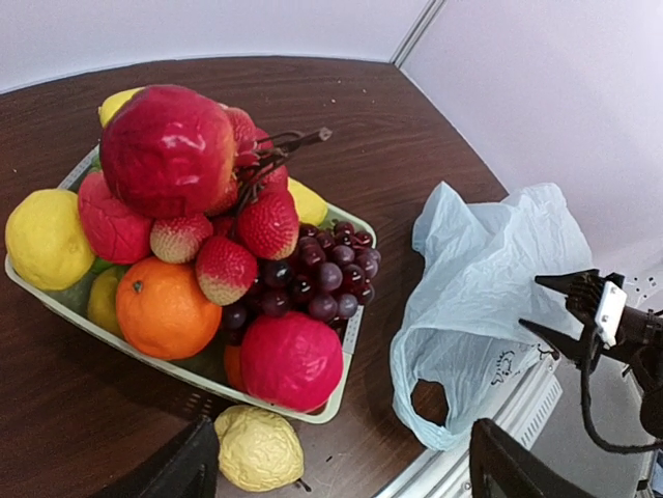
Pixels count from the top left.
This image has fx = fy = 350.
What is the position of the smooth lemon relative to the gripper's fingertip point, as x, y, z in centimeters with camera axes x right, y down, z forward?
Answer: [-19.8, -6.7, 7.9]
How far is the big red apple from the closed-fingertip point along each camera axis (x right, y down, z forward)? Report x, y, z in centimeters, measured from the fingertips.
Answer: [-7.8, -10.1, 4.2]
